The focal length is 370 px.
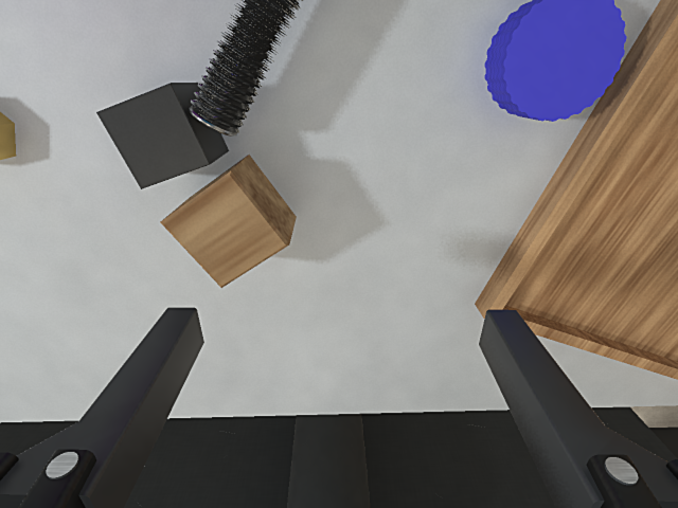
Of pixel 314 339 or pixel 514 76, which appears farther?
pixel 314 339

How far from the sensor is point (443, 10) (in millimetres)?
148

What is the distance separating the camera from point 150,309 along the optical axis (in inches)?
8.04

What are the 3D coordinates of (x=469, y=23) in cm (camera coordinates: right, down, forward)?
(5.3, -9.3, 15.0)

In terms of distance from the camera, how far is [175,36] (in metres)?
0.149

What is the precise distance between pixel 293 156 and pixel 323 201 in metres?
0.025

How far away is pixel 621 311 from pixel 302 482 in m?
0.340

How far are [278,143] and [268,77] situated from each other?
2.7 cm

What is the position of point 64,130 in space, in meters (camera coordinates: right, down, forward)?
(-0.121, -0.054, 0.164)

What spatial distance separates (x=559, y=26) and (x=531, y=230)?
0.085 meters

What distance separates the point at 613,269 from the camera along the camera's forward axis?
19.6cm

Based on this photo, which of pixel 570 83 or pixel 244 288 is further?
pixel 244 288

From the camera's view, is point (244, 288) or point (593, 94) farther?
point (244, 288)

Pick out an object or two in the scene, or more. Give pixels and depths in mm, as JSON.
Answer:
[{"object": "cube", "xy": [162, 133], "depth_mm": 137}, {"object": "block", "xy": [233, 222], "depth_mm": 145}, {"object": "cap", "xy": [555, 57], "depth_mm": 138}]

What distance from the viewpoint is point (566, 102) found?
5.71 inches

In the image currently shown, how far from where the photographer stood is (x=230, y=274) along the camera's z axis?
0.155 meters

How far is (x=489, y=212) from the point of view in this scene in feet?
0.604

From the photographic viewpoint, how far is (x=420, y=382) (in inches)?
9.09
